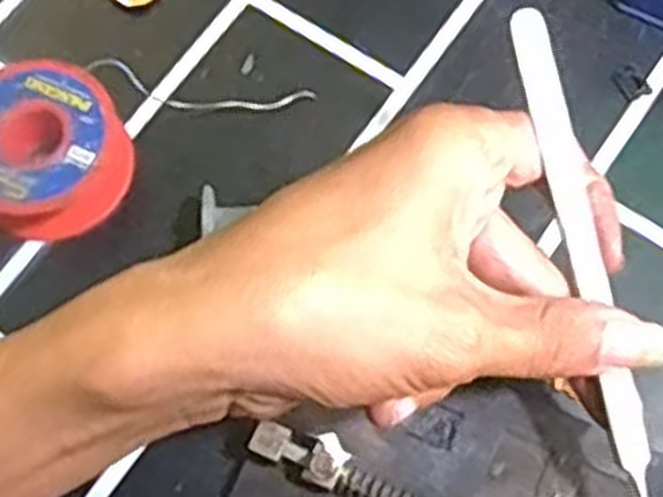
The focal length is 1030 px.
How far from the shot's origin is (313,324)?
0.770 ft

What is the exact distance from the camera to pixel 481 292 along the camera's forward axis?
0.255 meters

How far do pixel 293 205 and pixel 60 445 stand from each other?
0.281 feet

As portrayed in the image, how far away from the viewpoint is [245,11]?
373 mm

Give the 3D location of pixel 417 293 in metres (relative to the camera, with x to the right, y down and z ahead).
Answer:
(0.020, 0.010, 0.241)

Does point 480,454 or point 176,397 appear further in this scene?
point 480,454

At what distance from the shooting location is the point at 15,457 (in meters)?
0.263

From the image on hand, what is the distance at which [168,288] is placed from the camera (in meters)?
0.241

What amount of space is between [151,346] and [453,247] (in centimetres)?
7.7

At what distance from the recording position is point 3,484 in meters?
0.271

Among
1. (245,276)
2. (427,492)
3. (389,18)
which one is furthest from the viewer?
(389,18)

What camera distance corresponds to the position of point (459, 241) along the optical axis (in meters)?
0.256

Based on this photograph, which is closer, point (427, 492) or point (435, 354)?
point (435, 354)

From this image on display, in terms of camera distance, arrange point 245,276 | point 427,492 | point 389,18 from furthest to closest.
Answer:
point 389,18, point 427,492, point 245,276

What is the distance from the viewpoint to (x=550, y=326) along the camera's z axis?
26.2 cm

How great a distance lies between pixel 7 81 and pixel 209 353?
149 mm

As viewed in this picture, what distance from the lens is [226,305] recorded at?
0.234 metres

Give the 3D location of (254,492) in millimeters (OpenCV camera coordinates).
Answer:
(-23, 72, 309)

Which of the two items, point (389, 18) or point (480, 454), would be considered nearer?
point (480, 454)

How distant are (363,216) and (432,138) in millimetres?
28

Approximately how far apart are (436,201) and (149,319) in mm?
75

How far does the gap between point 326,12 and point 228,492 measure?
0.564ft

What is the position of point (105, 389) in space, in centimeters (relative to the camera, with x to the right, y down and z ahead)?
(-5.3, 3.3, 24.4)
